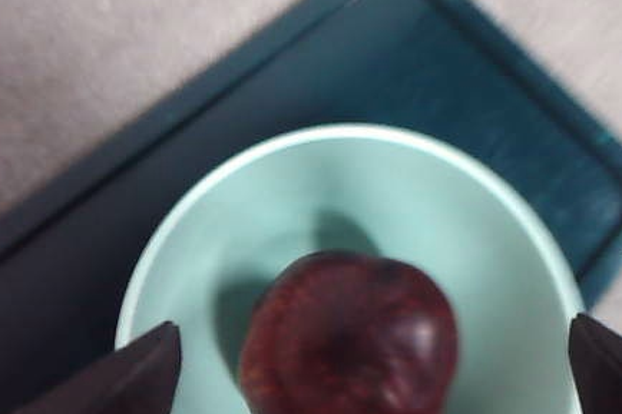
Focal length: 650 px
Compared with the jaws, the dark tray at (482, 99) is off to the right.
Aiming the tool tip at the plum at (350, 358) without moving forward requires 0.8 cm to the left and 3.5 cm down.
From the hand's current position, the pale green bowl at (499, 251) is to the right.
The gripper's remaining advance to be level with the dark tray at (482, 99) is 16.3 cm.
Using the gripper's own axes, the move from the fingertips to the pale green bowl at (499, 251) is 3.8 cm to the right, 2.3 cm down and 8.2 cm forward.
